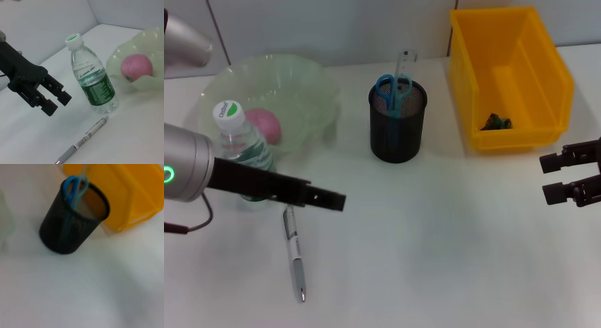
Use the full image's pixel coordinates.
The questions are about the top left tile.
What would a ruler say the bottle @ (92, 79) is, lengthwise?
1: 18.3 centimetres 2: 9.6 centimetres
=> 1
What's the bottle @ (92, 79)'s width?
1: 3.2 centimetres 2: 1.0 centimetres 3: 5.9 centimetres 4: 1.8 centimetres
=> 3
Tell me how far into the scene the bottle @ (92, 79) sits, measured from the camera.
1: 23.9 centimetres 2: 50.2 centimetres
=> 2
